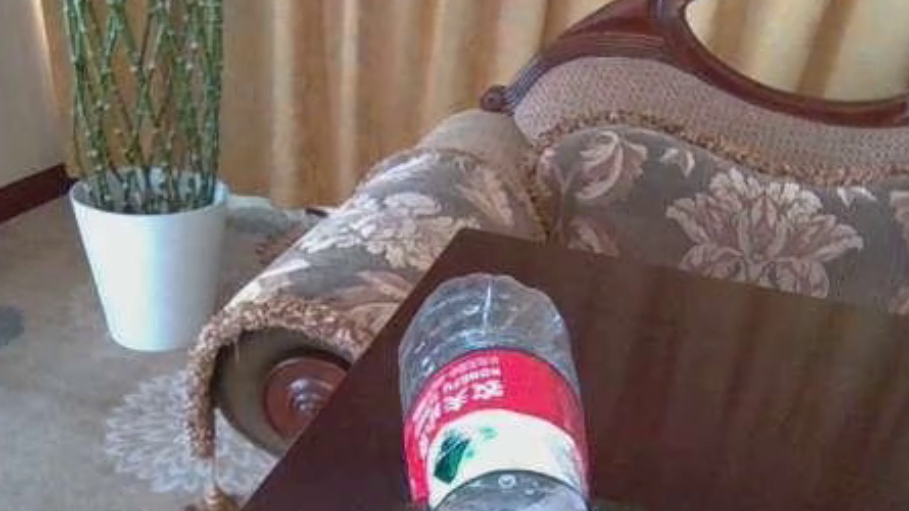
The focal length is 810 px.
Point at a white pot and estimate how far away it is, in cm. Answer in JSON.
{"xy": [154, 262], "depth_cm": 172.4}
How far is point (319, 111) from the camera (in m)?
2.28
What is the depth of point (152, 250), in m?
1.71
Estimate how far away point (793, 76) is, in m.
1.96
